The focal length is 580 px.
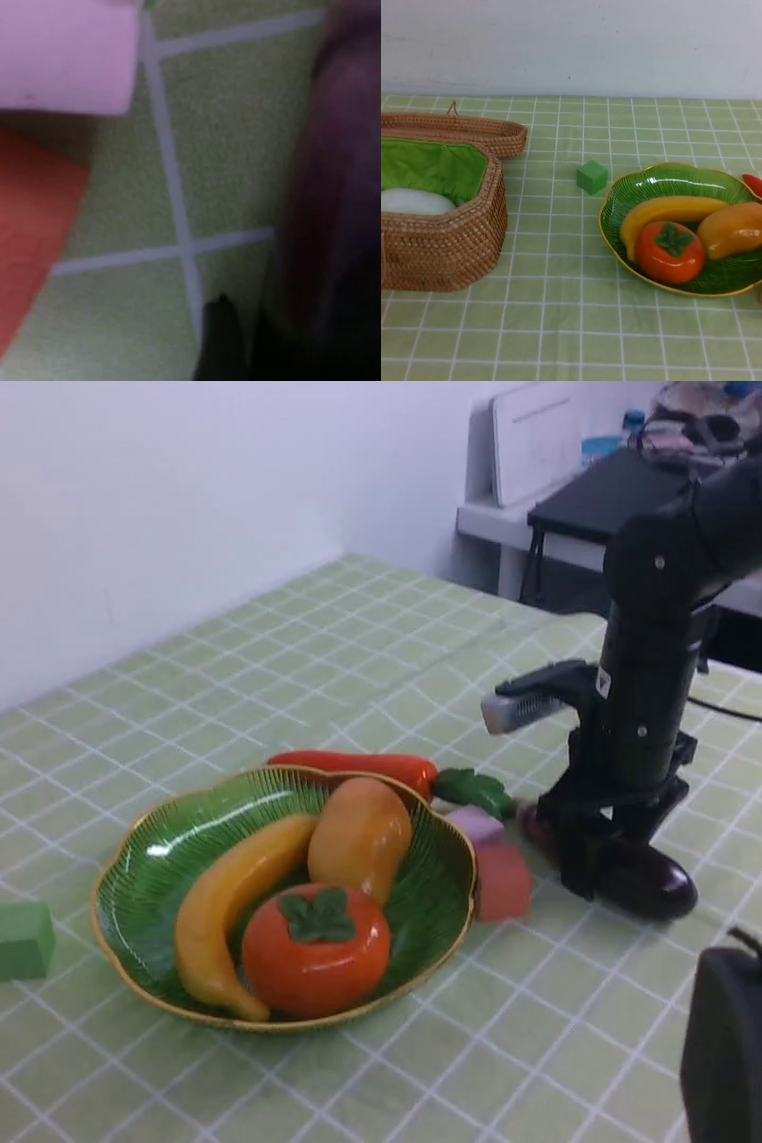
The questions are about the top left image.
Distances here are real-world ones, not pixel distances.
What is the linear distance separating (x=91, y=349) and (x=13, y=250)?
5.4 cm

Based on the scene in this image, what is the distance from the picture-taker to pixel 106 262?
0.13 metres

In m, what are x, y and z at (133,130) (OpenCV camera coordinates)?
(-0.012, -0.012, 0.117)

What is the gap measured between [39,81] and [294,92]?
5.5 cm

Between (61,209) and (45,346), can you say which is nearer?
(61,209)

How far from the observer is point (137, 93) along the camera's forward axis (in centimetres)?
11.5

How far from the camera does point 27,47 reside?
0.08 meters

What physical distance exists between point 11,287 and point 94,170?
0.04 metres

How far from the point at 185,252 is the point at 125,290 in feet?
0.05

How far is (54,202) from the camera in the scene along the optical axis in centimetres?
9.1

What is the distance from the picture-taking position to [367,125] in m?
0.10

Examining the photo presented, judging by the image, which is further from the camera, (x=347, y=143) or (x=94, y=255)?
(x=94, y=255)

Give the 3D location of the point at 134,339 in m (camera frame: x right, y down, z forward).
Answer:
(-0.013, 0.034, 0.131)

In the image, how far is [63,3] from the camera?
7.7 centimetres

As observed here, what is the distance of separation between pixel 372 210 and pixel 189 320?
0.166 ft

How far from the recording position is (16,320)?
0.296 ft

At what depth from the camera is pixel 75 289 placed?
12.7cm

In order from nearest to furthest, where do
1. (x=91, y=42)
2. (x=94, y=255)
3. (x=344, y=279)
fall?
(x=91, y=42), (x=344, y=279), (x=94, y=255)

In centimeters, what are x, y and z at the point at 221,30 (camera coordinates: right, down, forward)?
(0.6, -3.0, 11.2)

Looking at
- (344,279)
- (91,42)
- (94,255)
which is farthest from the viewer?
(94,255)

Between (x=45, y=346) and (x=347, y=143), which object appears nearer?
(x=347, y=143)

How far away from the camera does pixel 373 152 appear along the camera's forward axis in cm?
9.8
